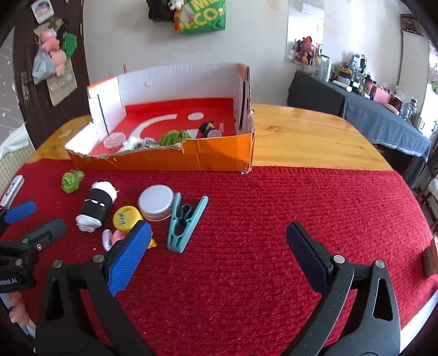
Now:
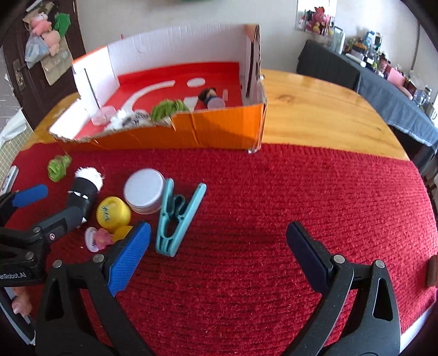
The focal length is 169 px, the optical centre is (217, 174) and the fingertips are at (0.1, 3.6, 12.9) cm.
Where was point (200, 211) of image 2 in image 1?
[203, 218]
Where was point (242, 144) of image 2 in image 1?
[237, 167]
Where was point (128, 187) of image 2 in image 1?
[141, 198]
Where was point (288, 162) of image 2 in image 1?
[274, 180]
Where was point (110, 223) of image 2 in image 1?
[126, 226]
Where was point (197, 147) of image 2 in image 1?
[199, 170]
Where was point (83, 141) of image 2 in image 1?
[102, 158]
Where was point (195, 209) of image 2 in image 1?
[199, 216]
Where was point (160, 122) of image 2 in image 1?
[172, 146]
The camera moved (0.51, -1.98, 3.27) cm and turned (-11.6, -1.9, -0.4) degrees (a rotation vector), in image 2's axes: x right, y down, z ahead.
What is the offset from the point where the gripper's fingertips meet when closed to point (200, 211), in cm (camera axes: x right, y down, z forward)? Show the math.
In image 1: (203, 218)
Lens distortion: small
With the camera's turn undone = (203, 218) rotated by (11.6, 1.9, 0.4) degrees = (209, 183)
Disparity in y = 183 - 211 = -28 px
Pixels from centre = 183 - 174 = 9 px
Depth = (focal length * move down - pixels from centre * move ahead) / disparity = (169 * (-1.98) - 9 * 3.27) / (-28) = (-334.62 - 29.43) / (-28) = -364.05 / (-28) = 13.0 cm
Right of the camera = (x - centre x) * depth / focal length = (200 - 217) * 13.0 / 169 = -1.3 cm
Down from the camera = (y - centre y) * depth / focal length = (211 - 174) * 13.0 / 169 = 2.8 cm
Offset = (right, down, depth) - fingertips = (-1.3, 2.8, 13.0) - (0.1, 3.6, 12.9) = (-1.4, -0.8, 0.1) cm
Would the fingertips close on that exact spot? yes
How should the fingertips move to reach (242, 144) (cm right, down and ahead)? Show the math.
In image 1: (237, 167)
Lens distortion: small
With the camera's turn undone = (237, 167) rotated by (11.6, 1.9, 0.4) degrees = (244, 132)
Disparity in y = 132 - 144 = -12 px
Pixels from centre = 132 - 174 = -42 px
Depth = (focal length * move down - pixels from centre * move ahead) / disparity = (169 * (-1.98) - (-42) * 3.27) / (-12) = (-334.62 - (-137.34)) / (-12) = -197.28 / (-12) = 16.4 cm
Right of the camera = (x - centre x) * depth / focal length = (242 - 217) * 16.4 / 169 = 2.4 cm
Down from the camera = (y - centre y) * depth / focal length = (144 - 174) * 16.4 / 169 = -2.9 cm
Offset = (right, down, depth) - fingertips = (2.4, -2.9, 16.4) - (0.1, 3.6, 12.9) = (2.3, -6.5, 3.5) cm
Would the fingertips close on that exact spot? no
